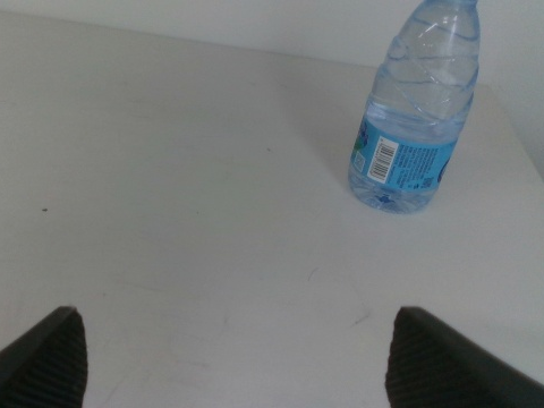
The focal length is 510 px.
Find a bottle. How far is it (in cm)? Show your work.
Pixel: (422, 94)
Edge pixels: (373, 86), (465, 117)
Size in the image = sqrt((465 - 373)^2 + (117 - 86)^2) = 97 px
True size: about 6.1 cm
Depth = focal length * true size / size in the image = 510 * 6.1 / 97 = 32.1 cm
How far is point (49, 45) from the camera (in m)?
0.556
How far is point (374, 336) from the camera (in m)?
0.288
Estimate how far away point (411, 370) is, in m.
0.106
